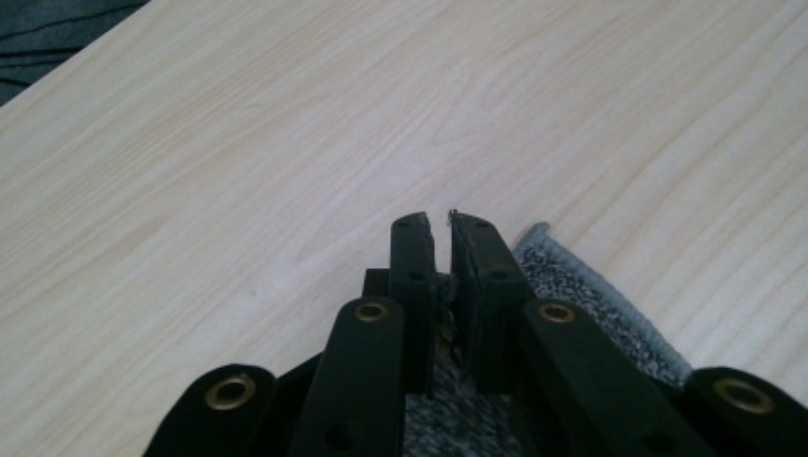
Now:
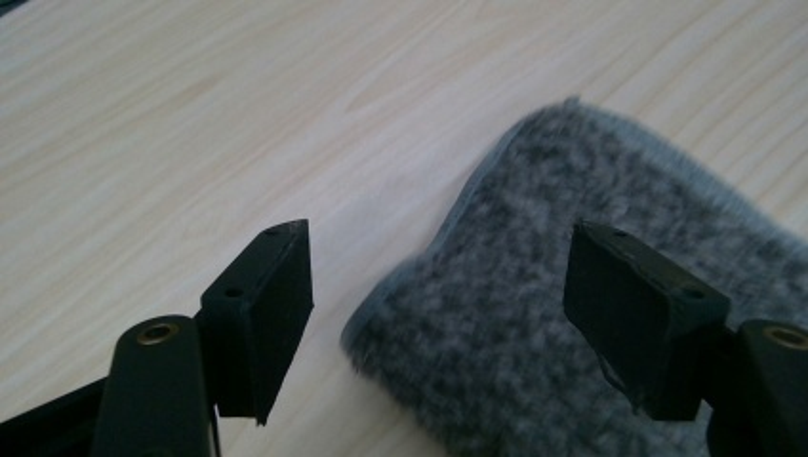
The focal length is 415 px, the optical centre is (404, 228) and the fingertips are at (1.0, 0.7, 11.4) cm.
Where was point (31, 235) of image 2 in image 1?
out of view
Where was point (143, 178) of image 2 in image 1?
[85, 343]
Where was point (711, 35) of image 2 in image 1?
[692, 158]
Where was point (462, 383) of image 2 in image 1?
out of view
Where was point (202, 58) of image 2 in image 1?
[144, 197]
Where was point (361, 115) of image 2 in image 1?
[311, 264]
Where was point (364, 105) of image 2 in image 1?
[315, 252]
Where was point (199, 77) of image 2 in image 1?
[141, 220]
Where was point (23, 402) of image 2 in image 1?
out of view
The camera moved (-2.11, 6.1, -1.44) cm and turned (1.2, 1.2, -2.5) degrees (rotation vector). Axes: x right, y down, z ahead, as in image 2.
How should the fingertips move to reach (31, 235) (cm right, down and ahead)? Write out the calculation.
Same point in image 1: out of view, so can't triangulate
Depth ≈ 17.3 cm
Right of the camera ≈ -15.7 cm
Down from the camera ≈ 0.3 cm
From the fingertips = (right, down, depth) - fingertips = (-15.7, 0.3, 17.3) - (1.0, 0.7, 11.4) = (-16.7, -0.4, 5.9) cm
Would the fingertips close on that exact spot? no
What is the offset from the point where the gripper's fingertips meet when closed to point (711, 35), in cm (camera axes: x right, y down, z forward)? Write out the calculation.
Same point in image 1: (692, 158)
Lens distortion: small
Corrected for the turn = (692, 158) rotated by (-1.2, -1.2, 2.5) degrees = (681, 180)
Disparity in y = 180 - 35 = 145 px
Pixels from centre = 180 - 228 = -48 px
Depth = (focal length * move down - pixels from centre * move ahead) / disparity = (415 * 6.1 - (-48) * (-1.44)) / 145 = (2531.5 - 69.12) / 145 = 2462.38 / 145 = 17.0 cm
Right of the camera ≈ 12.7 cm
Down from the camera ≈ -8.0 cm
From the fingertips = (right, down, depth) - fingertips = (12.7, -8.0, 17.0) - (1.0, 0.7, 11.4) = (11.7, -8.7, 5.6) cm
Would the fingertips close on that exact spot? no
